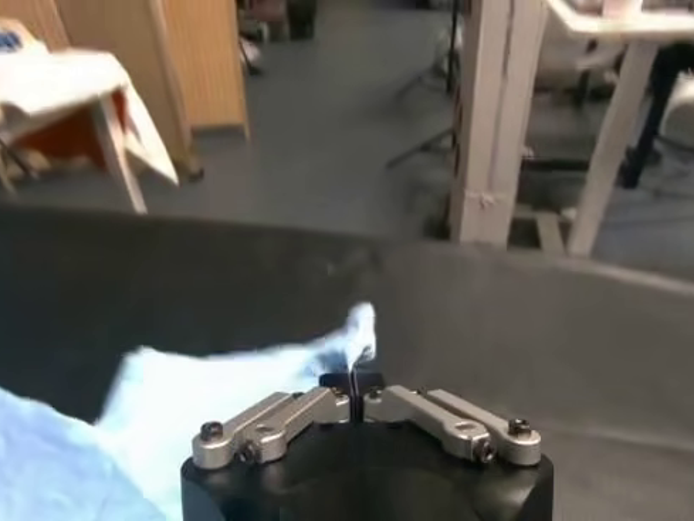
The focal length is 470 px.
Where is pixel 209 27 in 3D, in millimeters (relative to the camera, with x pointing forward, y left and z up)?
(2114, 631, 1062)

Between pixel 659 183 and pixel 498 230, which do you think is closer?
pixel 498 230

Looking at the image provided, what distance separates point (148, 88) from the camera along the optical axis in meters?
1.997

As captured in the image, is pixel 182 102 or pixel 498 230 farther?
pixel 182 102

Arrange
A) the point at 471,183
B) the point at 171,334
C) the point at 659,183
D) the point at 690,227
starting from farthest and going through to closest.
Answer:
1. the point at 659,183
2. the point at 690,227
3. the point at 471,183
4. the point at 171,334

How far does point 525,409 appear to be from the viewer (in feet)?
0.891

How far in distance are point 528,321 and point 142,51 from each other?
207.0cm

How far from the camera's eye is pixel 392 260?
0.396m

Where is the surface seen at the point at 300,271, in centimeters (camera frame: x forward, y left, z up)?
(38.9, 3.9, -1.0)

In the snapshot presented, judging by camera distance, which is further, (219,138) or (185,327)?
(219,138)

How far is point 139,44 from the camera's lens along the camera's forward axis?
74.60 inches

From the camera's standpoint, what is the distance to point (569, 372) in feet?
0.957

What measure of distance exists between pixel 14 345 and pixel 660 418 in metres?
0.426

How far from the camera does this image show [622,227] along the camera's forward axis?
1.699 meters

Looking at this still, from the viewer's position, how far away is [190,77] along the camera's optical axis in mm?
2181

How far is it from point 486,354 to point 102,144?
101.8 centimetres

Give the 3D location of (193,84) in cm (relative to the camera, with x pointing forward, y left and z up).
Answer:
(221.0, 73.5, 84.0)

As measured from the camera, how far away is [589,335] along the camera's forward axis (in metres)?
0.316

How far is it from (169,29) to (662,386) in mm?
2200

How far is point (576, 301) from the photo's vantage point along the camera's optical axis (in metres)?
0.345

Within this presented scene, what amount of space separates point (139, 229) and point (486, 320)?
1.111ft

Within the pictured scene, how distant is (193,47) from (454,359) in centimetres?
219.9

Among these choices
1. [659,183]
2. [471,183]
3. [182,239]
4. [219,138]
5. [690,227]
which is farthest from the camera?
[219,138]
